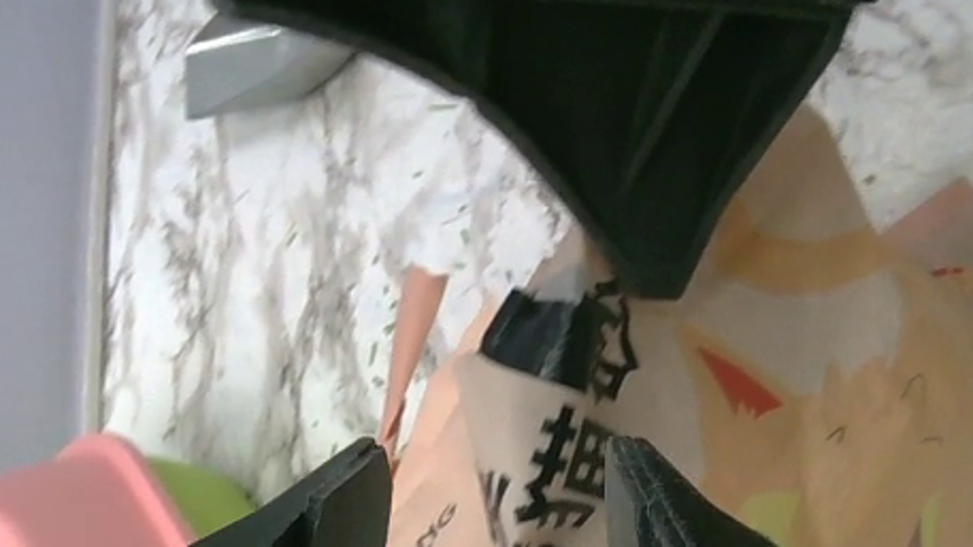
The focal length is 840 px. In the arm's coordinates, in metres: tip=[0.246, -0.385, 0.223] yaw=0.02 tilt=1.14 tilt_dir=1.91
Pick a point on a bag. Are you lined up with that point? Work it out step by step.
Bag: pixel (822, 384)
Spot straight below the gripper: (590, 462)
Error right in the image ≈ 0.032 m
Error up in the image ≈ 0.021 m
Image right, in the arm's axes = (cos(yaw), sin(yaw)) = (cos(0.02), sin(0.02)) = (1.000, 0.020)
Image up, in the arm's axes = (-sin(yaw), cos(yaw)) = (-0.020, 1.000)
Move = error right × image right + error up × image up = 0.032 × (1.000, 0.020) + 0.021 × (-0.020, 1.000) = (0.032, 0.022) m
New position = tip + move = (0.246, -0.385) + (0.032, 0.022) = (0.278, -0.363) m
Length of the move = √(0.032² + 0.022²) = 0.039 m
Lined up (within 0.02 m)? 0.039 ≥ 0.02, so no
